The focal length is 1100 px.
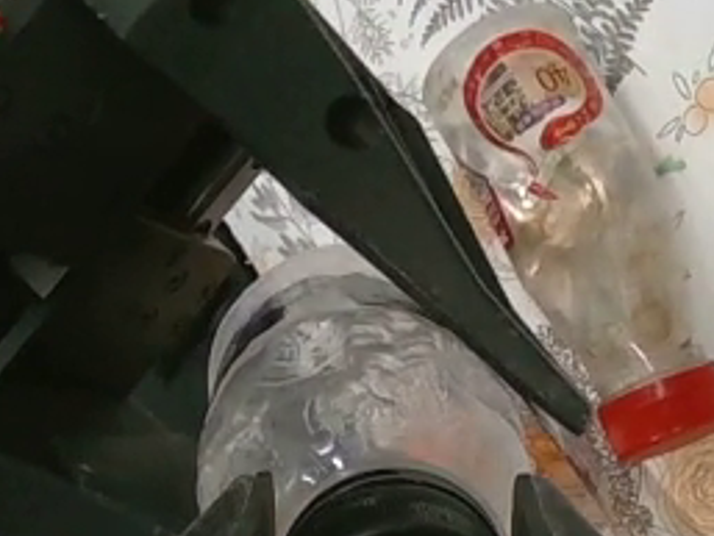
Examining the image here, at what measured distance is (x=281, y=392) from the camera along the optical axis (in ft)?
0.553

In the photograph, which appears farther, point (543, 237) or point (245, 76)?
point (543, 237)

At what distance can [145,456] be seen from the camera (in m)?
0.192

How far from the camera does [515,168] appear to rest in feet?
1.183

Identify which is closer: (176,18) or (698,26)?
(176,18)

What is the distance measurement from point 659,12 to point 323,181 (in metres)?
0.248

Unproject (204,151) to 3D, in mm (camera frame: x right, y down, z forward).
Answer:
(-25, -19, 188)

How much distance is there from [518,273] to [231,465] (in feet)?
0.729

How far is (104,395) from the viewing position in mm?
197

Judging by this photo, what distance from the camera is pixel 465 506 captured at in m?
0.136

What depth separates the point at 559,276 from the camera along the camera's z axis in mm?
355

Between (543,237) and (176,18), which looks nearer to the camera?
(176,18)

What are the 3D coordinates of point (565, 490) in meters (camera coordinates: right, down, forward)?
(0.067, 0.072, 0.345)

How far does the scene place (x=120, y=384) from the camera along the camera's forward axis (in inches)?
7.85

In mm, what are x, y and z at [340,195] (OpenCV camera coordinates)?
(-2, -11, 165)

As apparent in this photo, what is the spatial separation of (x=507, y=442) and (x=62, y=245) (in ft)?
0.256

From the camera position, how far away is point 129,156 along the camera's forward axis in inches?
6.90

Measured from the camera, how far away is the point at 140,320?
0.203m

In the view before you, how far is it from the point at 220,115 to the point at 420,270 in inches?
1.50

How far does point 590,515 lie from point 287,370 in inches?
8.02

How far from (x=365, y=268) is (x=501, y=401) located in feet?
0.121
